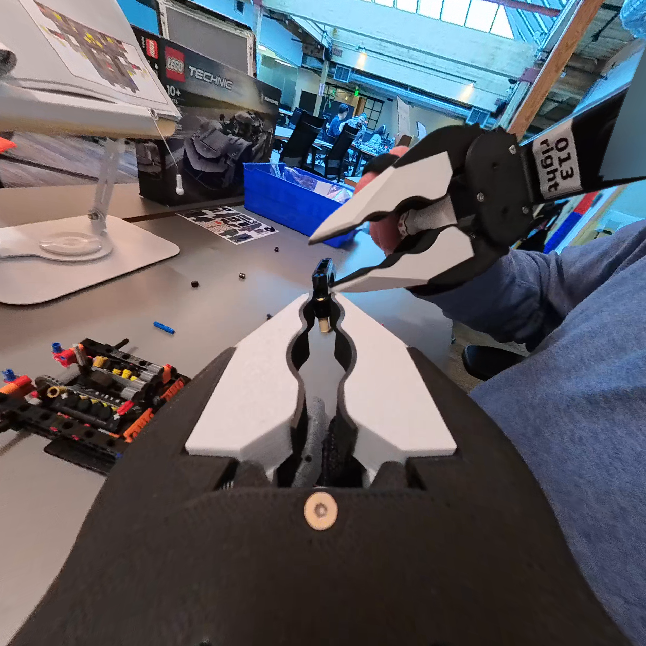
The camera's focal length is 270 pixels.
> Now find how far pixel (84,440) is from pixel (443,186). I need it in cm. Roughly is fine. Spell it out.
twenty-nine centimetres
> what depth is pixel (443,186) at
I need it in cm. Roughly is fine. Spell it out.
seventeen centimetres
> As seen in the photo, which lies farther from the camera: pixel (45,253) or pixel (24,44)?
pixel (45,253)
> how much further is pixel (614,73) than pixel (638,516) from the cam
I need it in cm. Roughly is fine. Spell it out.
four hundred twenty-seven centimetres
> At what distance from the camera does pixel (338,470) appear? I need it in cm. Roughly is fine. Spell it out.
twenty-two centimetres
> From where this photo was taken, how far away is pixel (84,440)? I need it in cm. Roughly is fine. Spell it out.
eighteen centimetres
